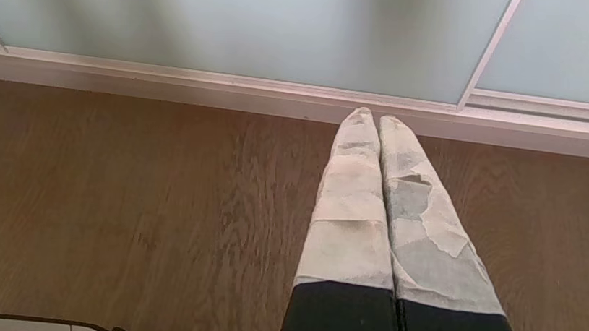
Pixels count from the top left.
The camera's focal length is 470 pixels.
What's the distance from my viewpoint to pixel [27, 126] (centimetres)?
88.1

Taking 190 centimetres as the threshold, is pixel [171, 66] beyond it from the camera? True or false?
False

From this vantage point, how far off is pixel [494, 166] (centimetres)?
85.5

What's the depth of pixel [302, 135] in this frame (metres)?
0.875

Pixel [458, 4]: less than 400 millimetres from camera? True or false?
False

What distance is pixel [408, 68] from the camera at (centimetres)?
72.8

